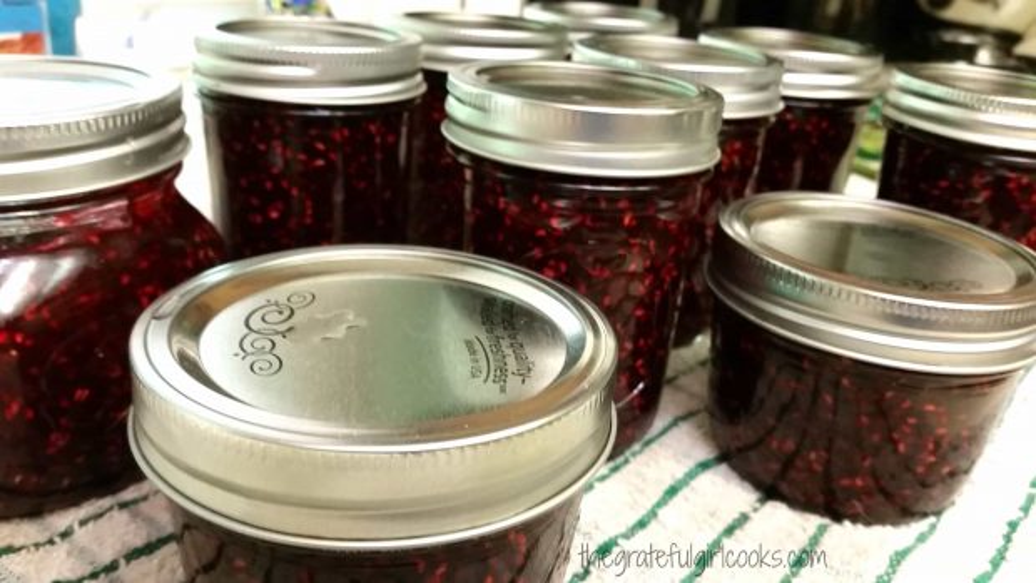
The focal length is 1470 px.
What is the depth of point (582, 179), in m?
0.298
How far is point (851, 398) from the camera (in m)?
0.305
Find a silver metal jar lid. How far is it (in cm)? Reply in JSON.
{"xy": [371, 396], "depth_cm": 24.8}
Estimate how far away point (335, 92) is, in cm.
33.2
